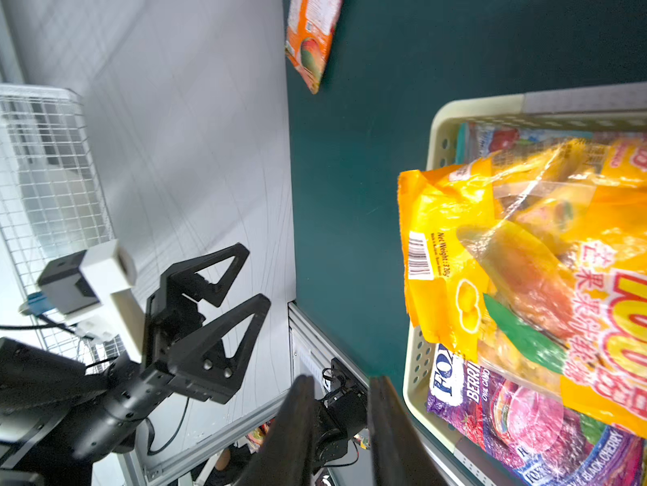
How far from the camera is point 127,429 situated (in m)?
0.249

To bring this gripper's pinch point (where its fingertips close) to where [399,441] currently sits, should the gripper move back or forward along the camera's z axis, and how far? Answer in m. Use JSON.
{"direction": "back", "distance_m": 0.037}

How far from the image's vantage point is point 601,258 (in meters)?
0.128

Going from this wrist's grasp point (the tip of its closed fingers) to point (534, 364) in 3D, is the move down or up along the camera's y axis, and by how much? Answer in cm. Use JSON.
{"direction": "down", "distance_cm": 1.8}

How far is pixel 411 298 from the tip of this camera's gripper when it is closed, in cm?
13.6

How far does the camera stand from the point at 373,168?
39.7 centimetres

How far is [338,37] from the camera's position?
41.3 centimetres

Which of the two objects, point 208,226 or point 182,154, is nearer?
point 182,154

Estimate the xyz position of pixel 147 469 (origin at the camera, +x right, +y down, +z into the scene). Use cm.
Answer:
(-43.6, 52.3, 70.7)

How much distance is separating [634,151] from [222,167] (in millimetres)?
561

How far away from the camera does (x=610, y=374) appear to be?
0.426 feet

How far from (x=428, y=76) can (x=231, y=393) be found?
36.0 cm

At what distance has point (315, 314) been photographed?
621mm

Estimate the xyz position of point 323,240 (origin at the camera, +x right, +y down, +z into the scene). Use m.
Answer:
(0.002, -0.005, 0.540)

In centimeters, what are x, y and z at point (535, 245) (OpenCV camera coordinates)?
(12.0, 0.1, 14.8)

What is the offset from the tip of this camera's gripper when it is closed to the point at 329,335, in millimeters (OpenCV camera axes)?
(11, 134, 487)

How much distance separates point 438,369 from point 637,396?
0.157 m

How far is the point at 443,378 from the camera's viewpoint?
26.6cm

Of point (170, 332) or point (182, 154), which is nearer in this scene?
point (170, 332)

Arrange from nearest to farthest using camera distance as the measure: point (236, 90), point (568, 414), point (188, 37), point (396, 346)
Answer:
1. point (568, 414)
2. point (396, 346)
3. point (188, 37)
4. point (236, 90)

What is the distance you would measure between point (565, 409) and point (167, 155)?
608 mm

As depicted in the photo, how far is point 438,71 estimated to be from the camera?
29.2 cm

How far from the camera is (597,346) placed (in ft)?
0.434

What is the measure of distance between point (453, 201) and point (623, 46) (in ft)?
0.538

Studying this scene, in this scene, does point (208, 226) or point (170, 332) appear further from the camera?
point (208, 226)

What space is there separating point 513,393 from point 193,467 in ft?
2.788

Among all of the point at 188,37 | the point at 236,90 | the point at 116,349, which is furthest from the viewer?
the point at 236,90
